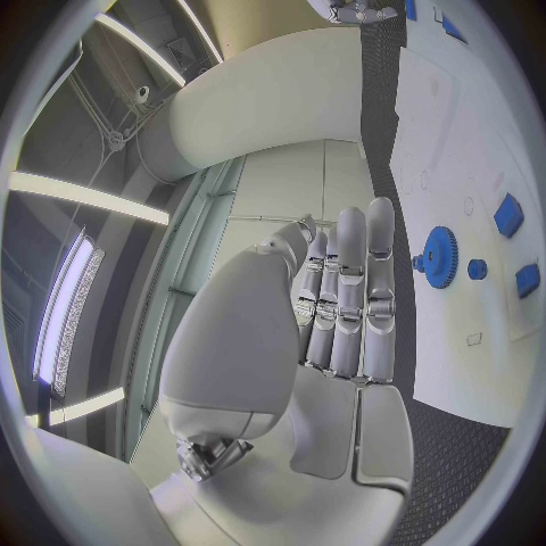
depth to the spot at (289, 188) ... 146.3 cm
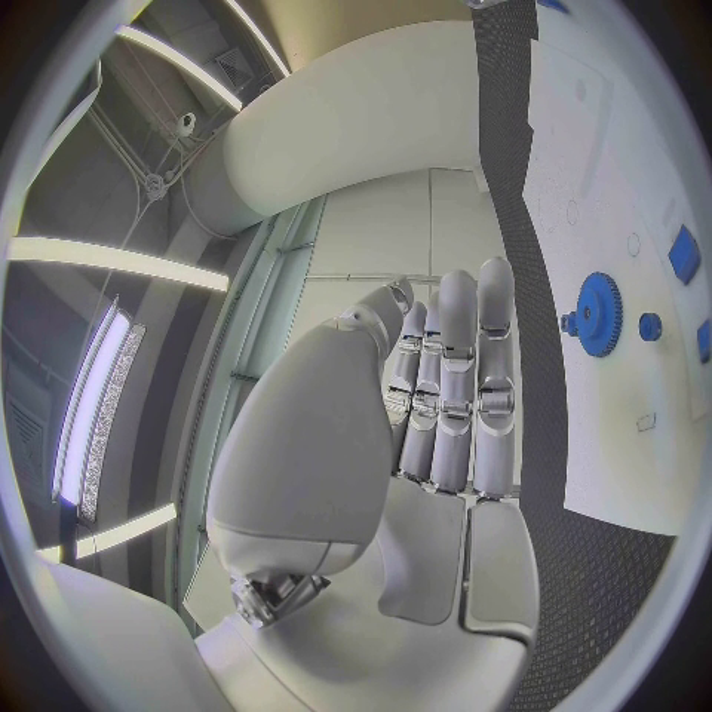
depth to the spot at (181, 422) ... 129.0 cm
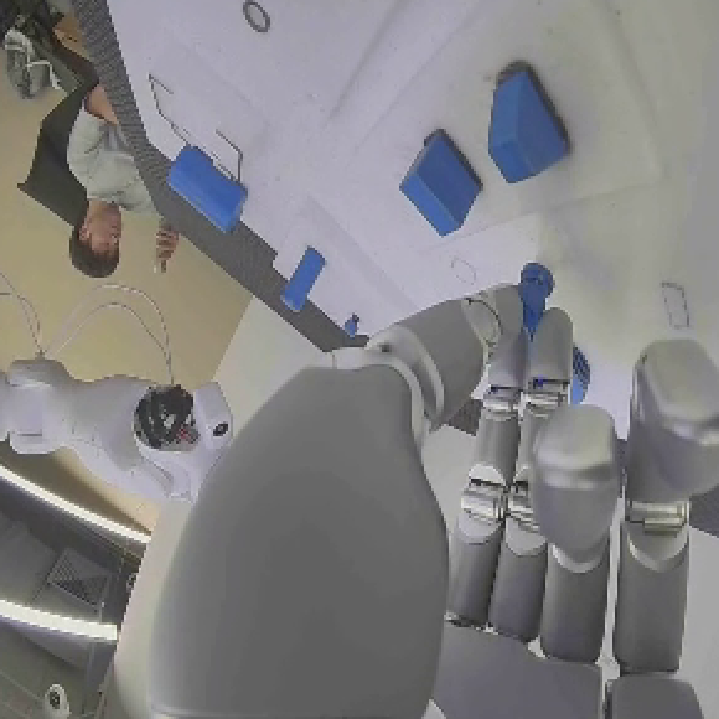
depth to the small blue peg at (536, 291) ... 10.9 cm
